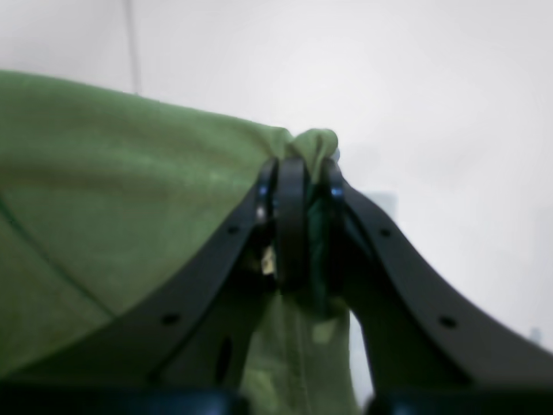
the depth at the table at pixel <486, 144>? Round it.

5 inches.

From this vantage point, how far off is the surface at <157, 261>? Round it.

5 inches.

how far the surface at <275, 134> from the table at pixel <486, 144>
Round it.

3 inches.

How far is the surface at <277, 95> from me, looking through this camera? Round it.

5 inches.

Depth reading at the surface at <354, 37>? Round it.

5 inches.

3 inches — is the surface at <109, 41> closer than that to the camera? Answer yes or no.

No.

